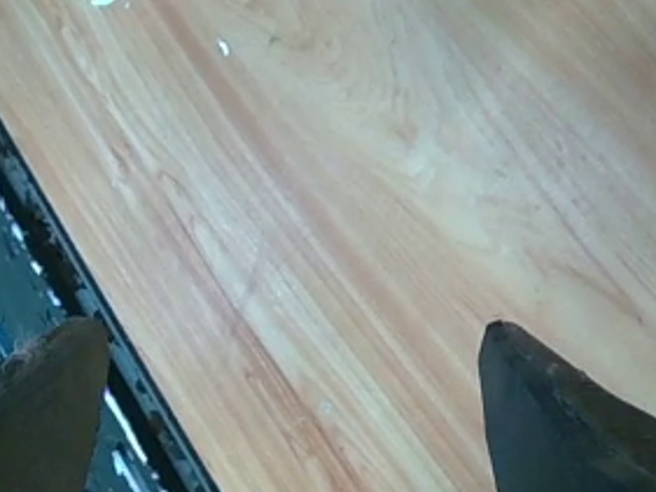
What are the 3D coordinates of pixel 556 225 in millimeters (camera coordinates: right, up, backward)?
(58, 5, -231)

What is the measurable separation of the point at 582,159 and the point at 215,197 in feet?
0.485

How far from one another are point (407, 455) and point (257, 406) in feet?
0.232

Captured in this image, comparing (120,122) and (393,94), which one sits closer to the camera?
(393,94)

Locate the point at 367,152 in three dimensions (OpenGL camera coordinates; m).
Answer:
(0.012, 0.028, -0.274)

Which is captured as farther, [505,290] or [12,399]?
[505,290]

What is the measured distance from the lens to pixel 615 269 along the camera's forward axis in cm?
22.2

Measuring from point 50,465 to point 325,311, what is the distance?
0.180m

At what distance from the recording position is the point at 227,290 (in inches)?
13.12

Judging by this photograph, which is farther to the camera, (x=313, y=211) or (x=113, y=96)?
(x=113, y=96)

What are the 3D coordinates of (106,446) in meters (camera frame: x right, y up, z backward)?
(-0.102, -0.092, -0.417)

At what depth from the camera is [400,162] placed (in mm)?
265

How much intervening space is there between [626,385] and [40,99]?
0.293m

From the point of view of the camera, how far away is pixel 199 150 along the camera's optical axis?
0.332 m

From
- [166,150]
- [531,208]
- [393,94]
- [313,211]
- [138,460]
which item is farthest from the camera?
[138,460]

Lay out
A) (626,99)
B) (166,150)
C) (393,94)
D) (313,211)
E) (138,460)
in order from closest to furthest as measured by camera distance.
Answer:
(626,99), (393,94), (313,211), (166,150), (138,460)

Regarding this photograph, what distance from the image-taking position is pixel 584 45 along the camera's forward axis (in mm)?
218

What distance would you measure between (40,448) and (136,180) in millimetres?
255

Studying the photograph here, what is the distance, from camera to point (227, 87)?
315 mm

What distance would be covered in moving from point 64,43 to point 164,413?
0.165 m

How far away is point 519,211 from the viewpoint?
0.239m

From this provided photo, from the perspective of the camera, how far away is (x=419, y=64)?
0.255 metres

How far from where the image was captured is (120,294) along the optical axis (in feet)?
1.267
